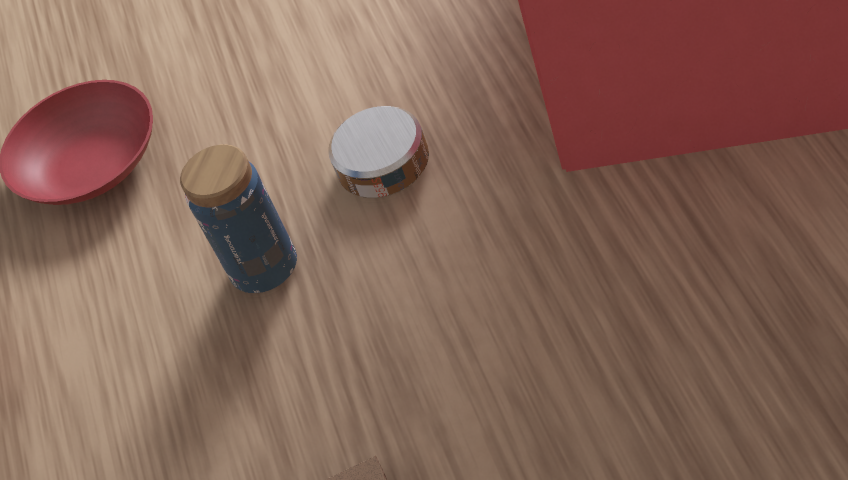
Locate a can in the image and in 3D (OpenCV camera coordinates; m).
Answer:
(378, 151), at (-0.040, -0.077, 1.305)

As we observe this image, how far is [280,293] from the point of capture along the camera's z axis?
1276mm

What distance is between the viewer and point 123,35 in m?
1.550

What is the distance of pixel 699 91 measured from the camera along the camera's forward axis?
3.963ft

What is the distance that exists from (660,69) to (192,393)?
461 millimetres

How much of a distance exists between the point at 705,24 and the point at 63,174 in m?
0.634

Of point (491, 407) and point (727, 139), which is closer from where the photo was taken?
point (491, 407)

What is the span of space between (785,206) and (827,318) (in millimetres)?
115

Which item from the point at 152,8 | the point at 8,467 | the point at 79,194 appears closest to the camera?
the point at 8,467

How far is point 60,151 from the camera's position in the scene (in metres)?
1.454

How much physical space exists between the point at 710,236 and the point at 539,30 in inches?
8.53

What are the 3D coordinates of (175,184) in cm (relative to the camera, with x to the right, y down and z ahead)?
(-23.0, -5.1, 139.2)

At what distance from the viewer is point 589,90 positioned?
1209 millimetres

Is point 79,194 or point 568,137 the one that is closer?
point 568,137

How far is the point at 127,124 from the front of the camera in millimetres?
1447

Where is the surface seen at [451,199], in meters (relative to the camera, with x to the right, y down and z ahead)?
(0.024, -0.035, 1.296)

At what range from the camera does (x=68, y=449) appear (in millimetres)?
1226

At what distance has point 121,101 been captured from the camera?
145.1cm
